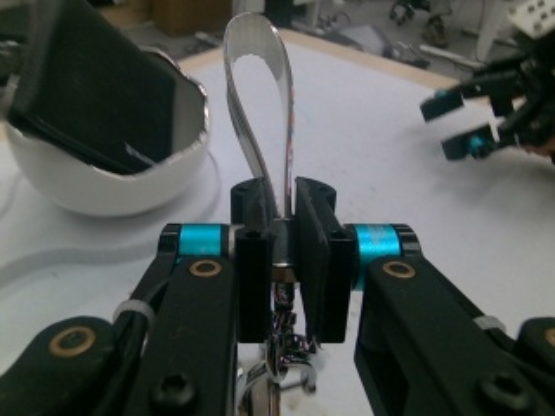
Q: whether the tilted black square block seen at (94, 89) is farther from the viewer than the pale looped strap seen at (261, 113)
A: no
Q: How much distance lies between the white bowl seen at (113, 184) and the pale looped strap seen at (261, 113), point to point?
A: About 25.3 cm.
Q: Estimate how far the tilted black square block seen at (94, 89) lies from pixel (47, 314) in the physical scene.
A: They're about 13.9 cm apart.
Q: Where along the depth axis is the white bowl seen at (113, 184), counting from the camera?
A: 21.9 cm, roughly.
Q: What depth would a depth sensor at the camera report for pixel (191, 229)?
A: 8.8 cm.
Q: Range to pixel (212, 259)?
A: 7.6 cm, roughly.
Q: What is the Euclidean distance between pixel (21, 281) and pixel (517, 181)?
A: ~44.0 cm
